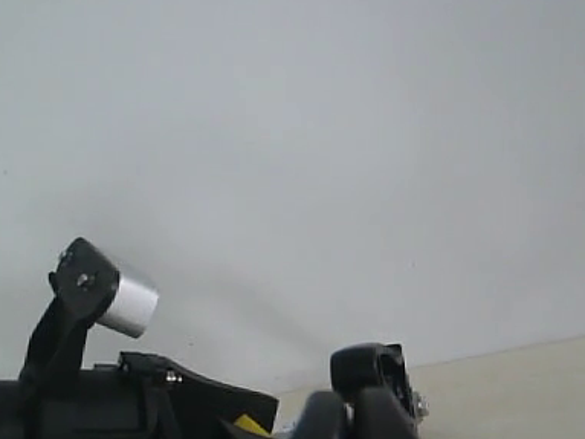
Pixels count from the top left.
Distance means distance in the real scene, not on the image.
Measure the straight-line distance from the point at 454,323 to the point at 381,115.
About 8.0 in apart.
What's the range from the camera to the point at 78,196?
Its depth is about 28.1 in.
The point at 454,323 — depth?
Roughly 27.0 in.
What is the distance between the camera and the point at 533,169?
That's 25.0 in.
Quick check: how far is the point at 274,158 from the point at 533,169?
Straight line: 8.9 in.
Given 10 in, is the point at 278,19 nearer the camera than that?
no
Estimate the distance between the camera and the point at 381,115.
Looks like 25.4 in.
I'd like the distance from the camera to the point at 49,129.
Looks like 27.6 in.
